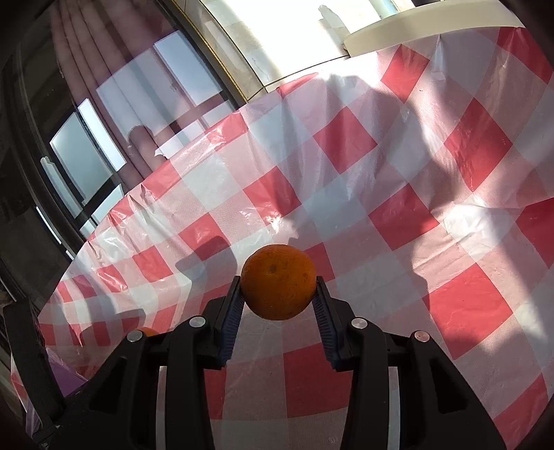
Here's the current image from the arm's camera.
* **real distance the spot at <247, 309> to the spot at <392, 363> (cm):** 16.7
* **the spot at <296, 291>/the spot at <250, 317> farther from lens:** spot at <250, 317>
* **the spot at <396, 258> behind the spot at <392, 363> (depth) (cm):** 10.1
* **the spot at <393, 170> distance from lens (cm):** 18.9
* **the spot at <247, 309> distance from lens (cm):** 20.7
* **viewer distance to the spot at <332, 245> (cm):** 21.6
* **the spot at <296, 291> ↔ the spot at <332, 245> distance (cm):** 12.9
